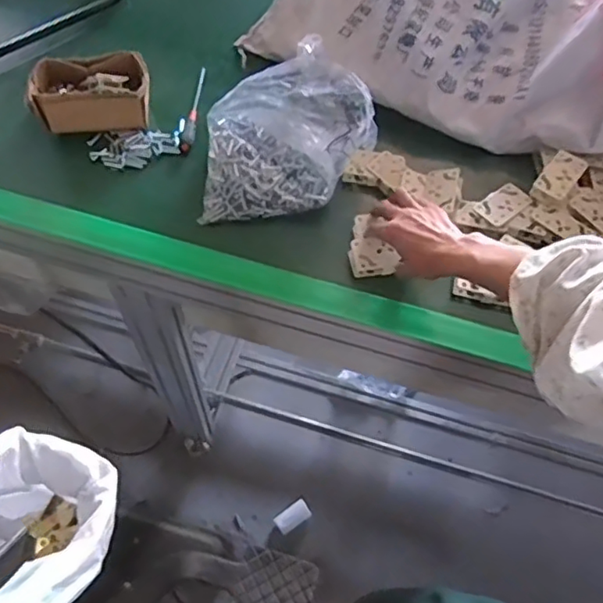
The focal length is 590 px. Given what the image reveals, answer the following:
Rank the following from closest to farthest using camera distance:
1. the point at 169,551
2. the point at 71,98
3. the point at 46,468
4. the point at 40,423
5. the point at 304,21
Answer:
the point at 46,468
the point at 71,98
the point at 304,21
the point at 169,551
the point at 40,423

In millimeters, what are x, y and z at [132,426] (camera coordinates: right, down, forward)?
(-423, 312, 1481)

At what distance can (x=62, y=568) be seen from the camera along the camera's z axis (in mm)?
455

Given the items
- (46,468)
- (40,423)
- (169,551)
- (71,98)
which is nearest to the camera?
(46,468)

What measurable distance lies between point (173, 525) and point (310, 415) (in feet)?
1.317

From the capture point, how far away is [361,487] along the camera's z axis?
4.650ft

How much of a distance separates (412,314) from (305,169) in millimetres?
231

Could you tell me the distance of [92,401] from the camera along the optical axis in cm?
145.4

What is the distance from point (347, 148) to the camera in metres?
0.729

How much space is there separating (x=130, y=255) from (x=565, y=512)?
109.8 cm

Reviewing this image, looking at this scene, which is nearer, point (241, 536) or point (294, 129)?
point (294, 129)

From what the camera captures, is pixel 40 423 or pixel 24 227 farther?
pixel 40 423

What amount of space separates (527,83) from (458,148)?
122mm

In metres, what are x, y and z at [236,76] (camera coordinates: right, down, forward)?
(-0.102, -0.350, 0.922)

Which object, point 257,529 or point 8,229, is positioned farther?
point 257,529

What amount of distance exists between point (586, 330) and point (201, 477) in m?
1.176

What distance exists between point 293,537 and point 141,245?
33.85 inches

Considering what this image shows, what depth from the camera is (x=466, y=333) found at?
2.241 ft

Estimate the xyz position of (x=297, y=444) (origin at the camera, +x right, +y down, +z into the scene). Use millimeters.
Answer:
(-11, 355, 1465)

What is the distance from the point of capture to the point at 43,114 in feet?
2.610

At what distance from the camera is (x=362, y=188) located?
2.645 ft

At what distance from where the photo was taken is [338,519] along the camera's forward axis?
53.62 inches

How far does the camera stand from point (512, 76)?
82.5 cm
